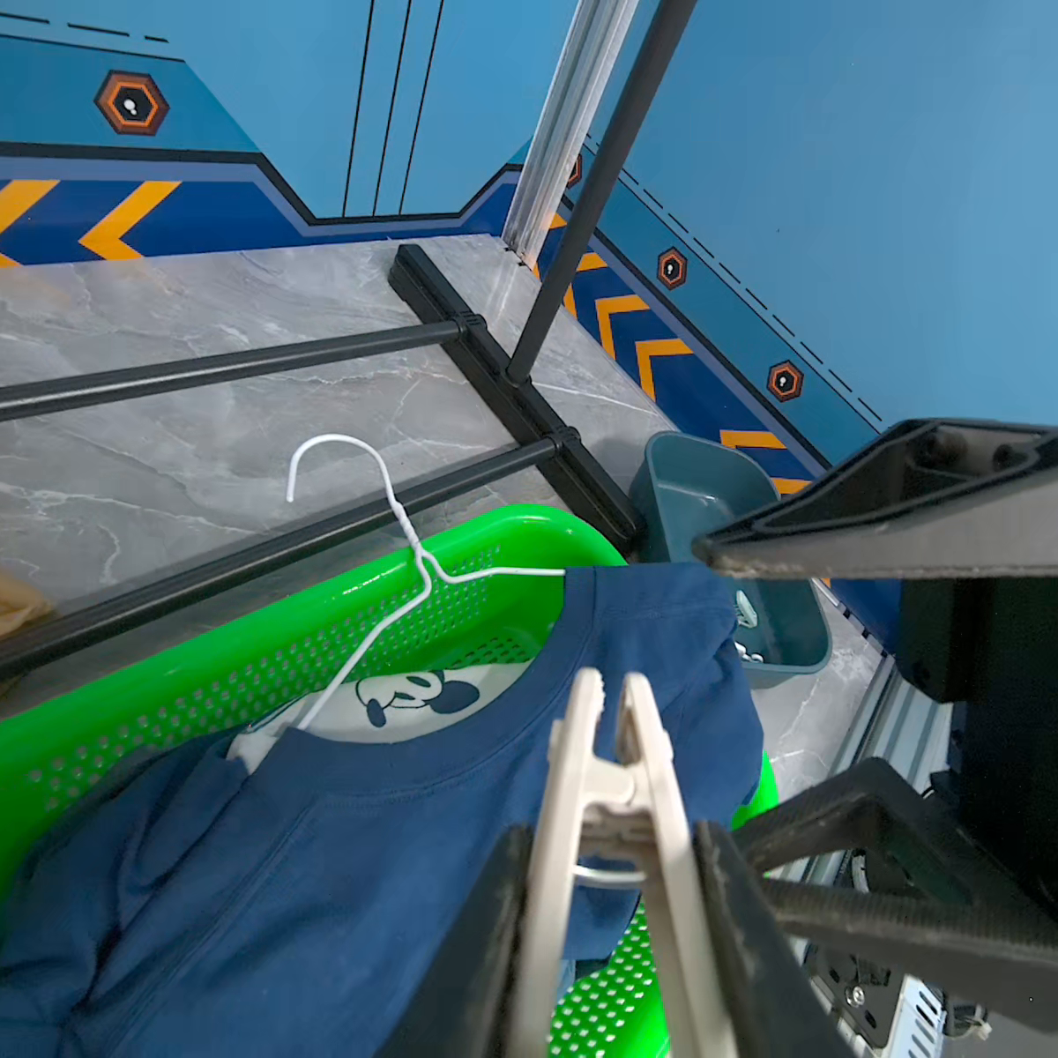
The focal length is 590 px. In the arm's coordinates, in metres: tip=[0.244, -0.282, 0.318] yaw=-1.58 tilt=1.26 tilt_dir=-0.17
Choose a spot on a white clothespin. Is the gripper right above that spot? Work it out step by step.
White clothespin: at (605, 805)
Going straight down, the gripper lands at: (618, 854)
Error right in the image ≈ -0.006 m
Error up in the image ≈ 0.004 m
Image right, in the arm's axes = (cos(yaw), sin(yaw)) = (cos(-1.58), sin(-1.58)) = (-0.009, -1.000)
Image up, in the arm's axes = (-sin(yaw), cos(yaw)) = (1.000, -0.009)
Move = error right · image right + error up · image up = -0.006 · (-0.009, -1.000) + 0.004 · (1.000, -0.009) = (0.004, 0.006) m
New position = tip + move = (0.244, -0.282) + (0.004, 0.006) = (0.248, -0.276) m
Distance to move = √(0.004² + 0.006²) = 0.007 m
Lined up (within 0.02 m)? 0.007 < 0.02, so yes
